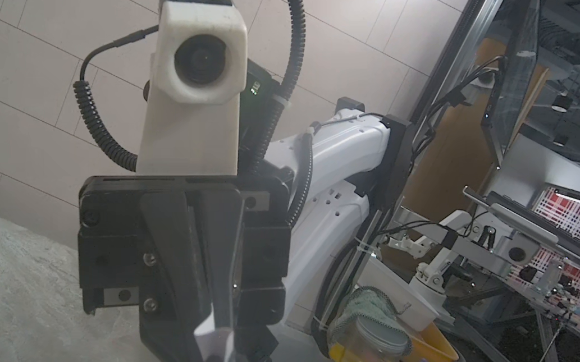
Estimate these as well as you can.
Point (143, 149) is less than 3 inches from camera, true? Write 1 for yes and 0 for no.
0
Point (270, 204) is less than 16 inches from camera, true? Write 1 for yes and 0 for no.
1
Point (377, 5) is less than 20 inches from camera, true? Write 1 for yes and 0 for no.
0
